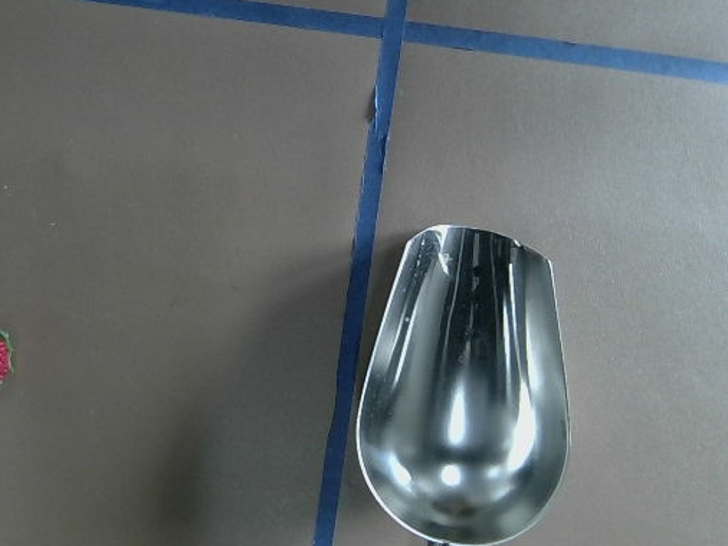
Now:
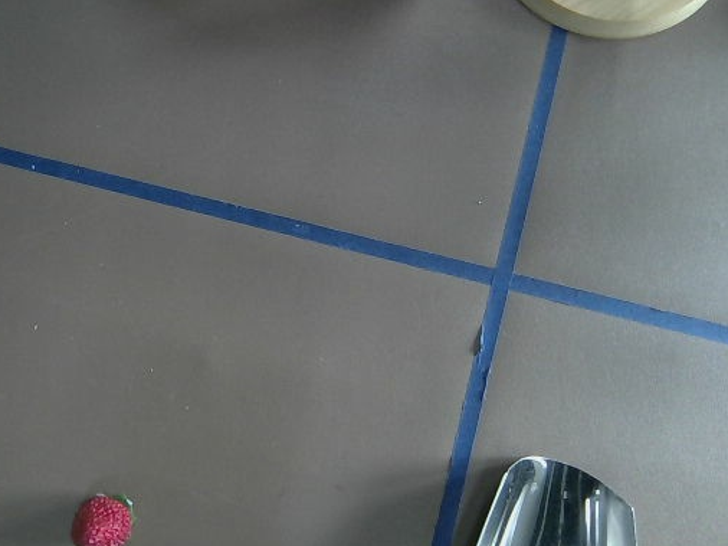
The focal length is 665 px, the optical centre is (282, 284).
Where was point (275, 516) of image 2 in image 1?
[168, 328]
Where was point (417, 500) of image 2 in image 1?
[321, 290]
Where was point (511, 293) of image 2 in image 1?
[405, 44]
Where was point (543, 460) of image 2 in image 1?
[450, 228]
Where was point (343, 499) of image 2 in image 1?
[240, 299]
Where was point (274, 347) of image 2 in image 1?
[141, 143]
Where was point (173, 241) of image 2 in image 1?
[5, 32]
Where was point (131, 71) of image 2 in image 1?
out of view
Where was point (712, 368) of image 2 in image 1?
[635, 102]
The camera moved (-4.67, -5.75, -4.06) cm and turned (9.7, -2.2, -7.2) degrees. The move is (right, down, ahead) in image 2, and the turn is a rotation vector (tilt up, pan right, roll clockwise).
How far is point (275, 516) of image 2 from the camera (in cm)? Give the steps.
In image 1: (168, 328)
Lens distortion: small
Corrected for the turn = (168, 328) rotated by (-9.7, 2.2, 7.2) degrees = (180, 429)
Shift in x = 180 - 275 = -95 px
Pixels from centre = 180 - 282 = -102 px
Depth = (focal length × move right - pixels from centre × move ahead) / shift = (665 × (-4.67) - (-102) × (-4.06)) / (-95) = (-3105.55 - 414.12) / (-95) = -3519.67 / (-95) = 37.0 cm
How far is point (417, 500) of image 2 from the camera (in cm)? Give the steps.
In image 1: (321, 290)
Lens distortion: small
Corrected for the turn = (321, 290) rotated by (-9.7, 2.2, 7.2) degrees = (339, 410)
Shift in y = 410 - 500 = -90 px
Pixels from centre = 410 - 284 = 126 px
Depth = (focal length × move down - pixels from centre × move ahead) / shift = (665 × (-5.75) - 126 × (-4.06)) / (-90) = (-3823.75 - (-511.56)) / (-90) = -3312.19 / (-90) = 36.8 cm
